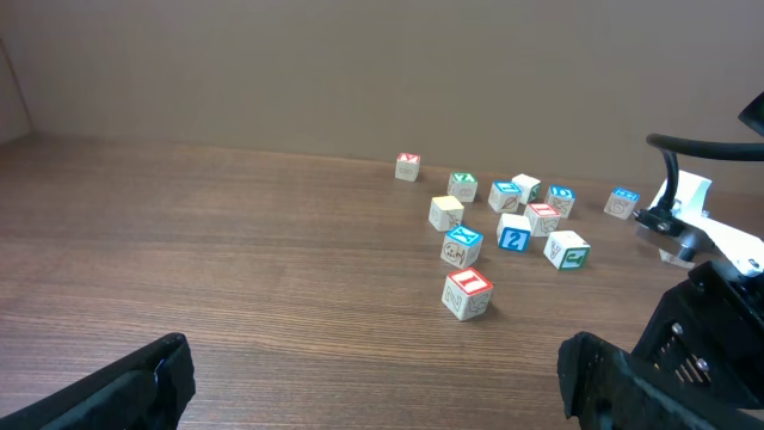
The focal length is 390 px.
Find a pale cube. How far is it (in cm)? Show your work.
Pixel: (468, 288)
Endpoints: (448, 275), (484, 311)
Size in the image = sqrt((484 - 448)**2 + (311 - 275)**2) = 51 px
Real size ~ 4.6 cm
Distance from the camera = focal length * real size / size in the image = 390 * 4.6 / 51 = 35.2 cm
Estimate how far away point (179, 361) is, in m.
0.091
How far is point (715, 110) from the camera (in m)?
0.575
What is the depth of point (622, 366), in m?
0.076
